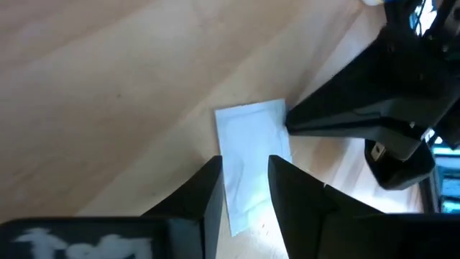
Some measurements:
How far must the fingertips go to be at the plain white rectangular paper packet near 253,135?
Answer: about 0.7 in
